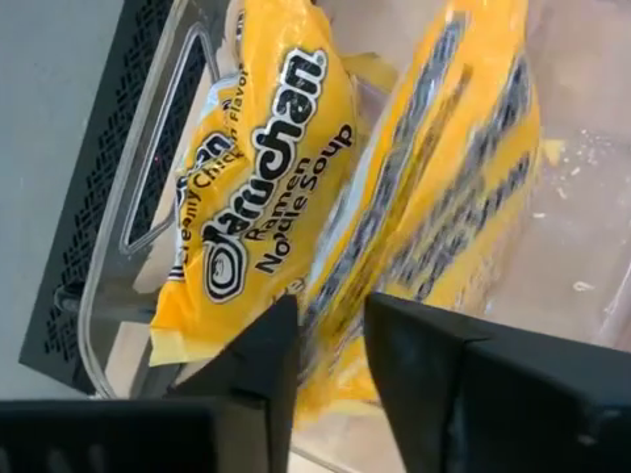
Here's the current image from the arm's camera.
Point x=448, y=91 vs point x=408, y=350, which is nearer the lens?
point x=408, y=350
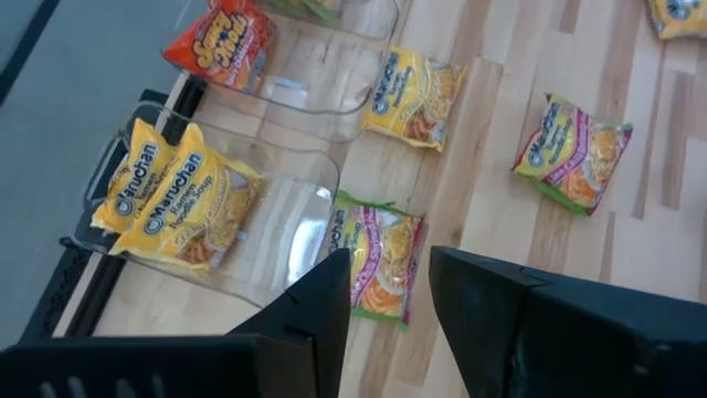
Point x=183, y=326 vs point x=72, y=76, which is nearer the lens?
point x=183, y=326
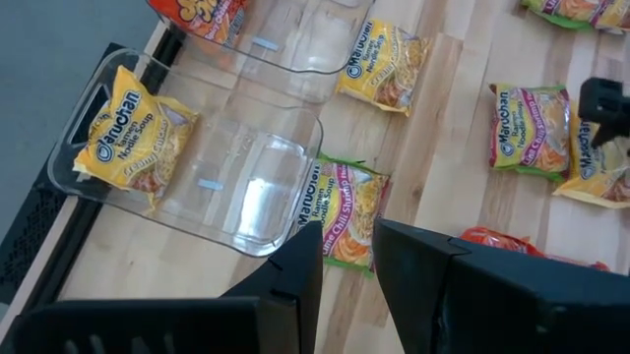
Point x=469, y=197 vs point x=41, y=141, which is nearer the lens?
point x=469, y=197
